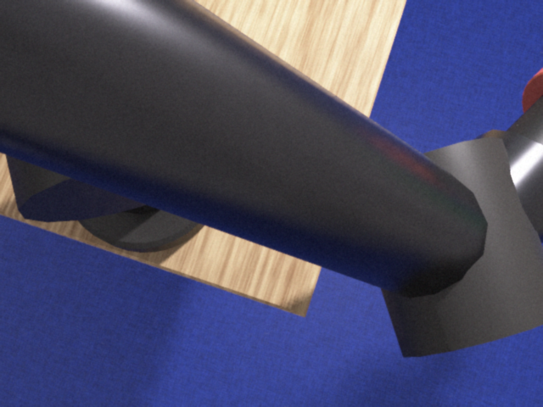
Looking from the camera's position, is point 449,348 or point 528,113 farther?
point 528,113

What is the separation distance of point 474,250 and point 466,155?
5.2 centimetres

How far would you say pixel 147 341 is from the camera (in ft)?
4.241

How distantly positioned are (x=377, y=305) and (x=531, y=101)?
929 millimetres

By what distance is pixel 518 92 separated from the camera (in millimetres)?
1404

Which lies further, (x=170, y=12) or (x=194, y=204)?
(x=194, y=204)

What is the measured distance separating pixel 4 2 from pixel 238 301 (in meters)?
1.188

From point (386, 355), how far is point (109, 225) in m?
0.947

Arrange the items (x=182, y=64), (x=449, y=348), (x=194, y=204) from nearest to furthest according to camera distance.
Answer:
(x=182, y=64) < (x=194, y=204) < (x=449, y=348)

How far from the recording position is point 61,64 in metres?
0.163

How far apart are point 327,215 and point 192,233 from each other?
0.260m

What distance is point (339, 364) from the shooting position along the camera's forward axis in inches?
50.74

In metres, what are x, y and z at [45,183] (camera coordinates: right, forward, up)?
(-0.106, 0.290, 0.009)

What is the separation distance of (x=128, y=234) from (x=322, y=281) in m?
0.888

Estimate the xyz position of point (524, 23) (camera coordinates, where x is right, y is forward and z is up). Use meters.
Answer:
(0.587, 1.436, 0.418)

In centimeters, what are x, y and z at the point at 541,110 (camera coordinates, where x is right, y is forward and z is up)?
(17.0, 39.1, 5.9)

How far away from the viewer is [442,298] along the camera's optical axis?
32.6 cm

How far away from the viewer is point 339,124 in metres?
0.243

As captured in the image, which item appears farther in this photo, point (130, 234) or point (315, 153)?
point (130, 234)

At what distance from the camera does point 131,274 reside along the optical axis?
131.8cm

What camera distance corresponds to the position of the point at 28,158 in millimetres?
188

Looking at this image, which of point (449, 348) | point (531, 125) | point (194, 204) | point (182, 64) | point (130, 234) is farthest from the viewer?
point (130, 234)

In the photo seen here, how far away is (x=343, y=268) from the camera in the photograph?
0.944 feet
